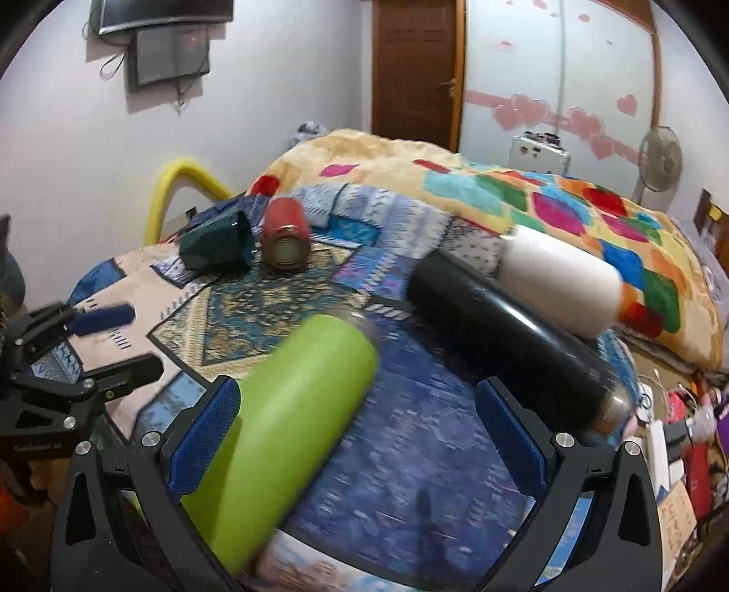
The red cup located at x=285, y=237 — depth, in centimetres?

Around 29.0 cm.

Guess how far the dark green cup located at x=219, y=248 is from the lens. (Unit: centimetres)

28.6 cm or so.

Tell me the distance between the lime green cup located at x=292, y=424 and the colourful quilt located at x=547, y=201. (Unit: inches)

Just about 30.5 in.

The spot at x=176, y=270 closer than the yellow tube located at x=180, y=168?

Yes

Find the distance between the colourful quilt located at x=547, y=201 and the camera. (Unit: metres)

0.581 m or so.

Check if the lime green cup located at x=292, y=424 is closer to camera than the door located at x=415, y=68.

Yes

